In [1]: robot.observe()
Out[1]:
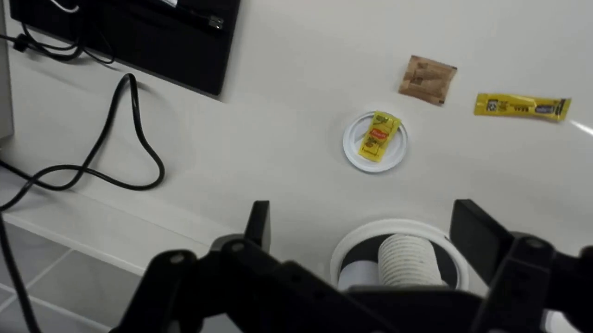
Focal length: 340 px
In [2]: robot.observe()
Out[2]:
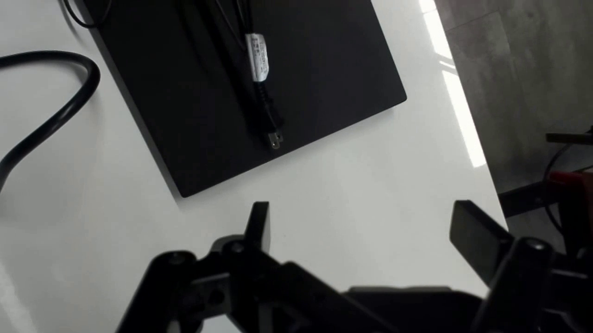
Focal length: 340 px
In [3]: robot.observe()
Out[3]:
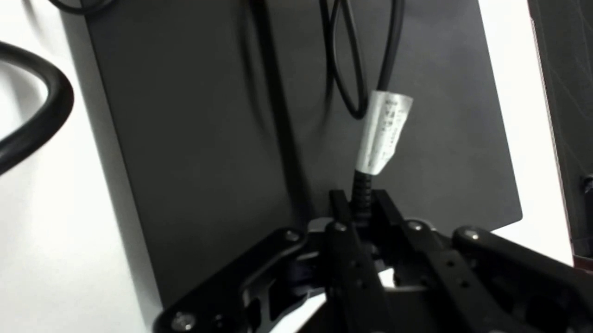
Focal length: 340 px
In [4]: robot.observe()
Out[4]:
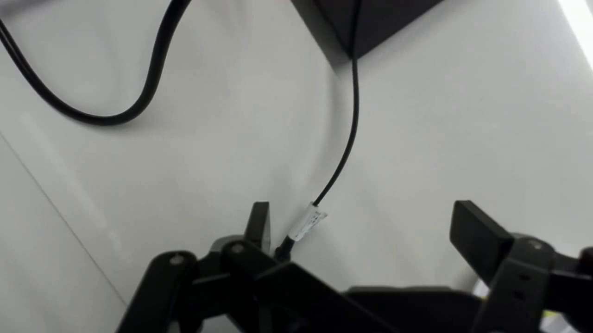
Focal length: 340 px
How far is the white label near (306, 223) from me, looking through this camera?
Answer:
11.4 inches.
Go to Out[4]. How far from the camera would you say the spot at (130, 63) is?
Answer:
I'd say 11.1 inches.
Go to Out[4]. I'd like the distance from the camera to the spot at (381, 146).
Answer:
Maybe 10.7 inches.
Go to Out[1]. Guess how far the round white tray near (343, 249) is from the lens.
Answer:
Approximately 22.8 inches.
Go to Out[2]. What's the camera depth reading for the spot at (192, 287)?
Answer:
Roughly 3.8 inches from the viewpoint.
